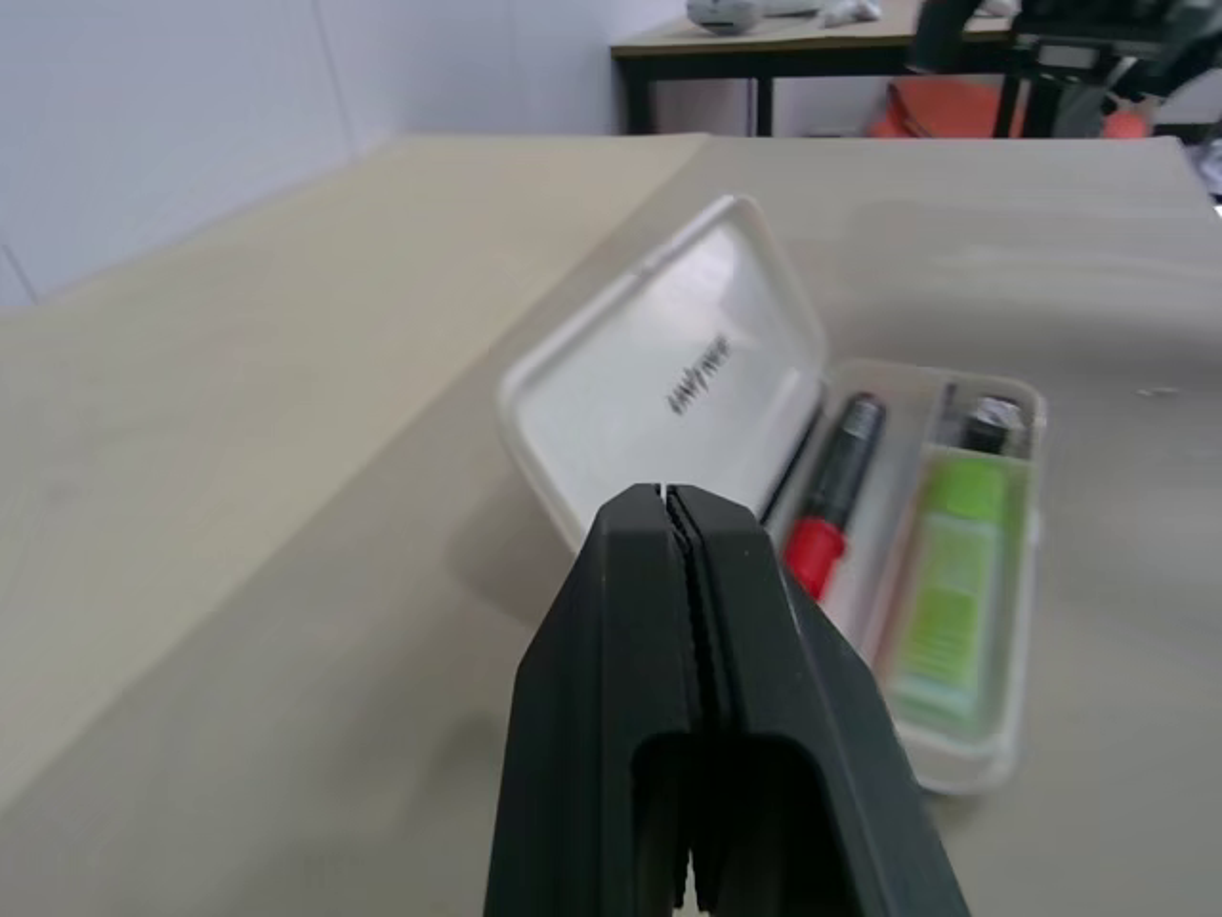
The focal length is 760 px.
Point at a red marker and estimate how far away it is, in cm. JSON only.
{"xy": [816, 545], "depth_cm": 23.4}
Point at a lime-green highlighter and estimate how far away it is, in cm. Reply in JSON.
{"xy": [948, 606], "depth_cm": 21.9}
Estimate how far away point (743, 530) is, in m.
0.076
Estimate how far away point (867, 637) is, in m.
0.215
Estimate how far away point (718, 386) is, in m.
0.266
